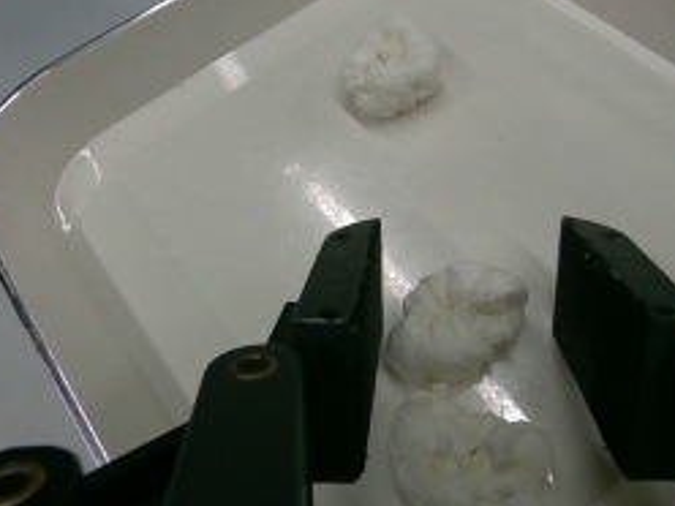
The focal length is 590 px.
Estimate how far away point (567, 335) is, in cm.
10.4
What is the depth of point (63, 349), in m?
0.109
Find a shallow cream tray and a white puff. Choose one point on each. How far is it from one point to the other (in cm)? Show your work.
Shallow cream tray: pixel (640, 112), depth ≈ 13.5 cm
White puff: pixel (390, 80), depth ≈ 12.9 cm
Gap in the image plane ≈ 5.7 cm
Depth gap = 13.5 - 12.9 = 0.6 cm
Distance = sqrt(gap in the image plane^2 + depth gap^2) = sqrt(5.7^2 + 0.6^2) = 5.7 cm
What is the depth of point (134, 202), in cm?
13.4
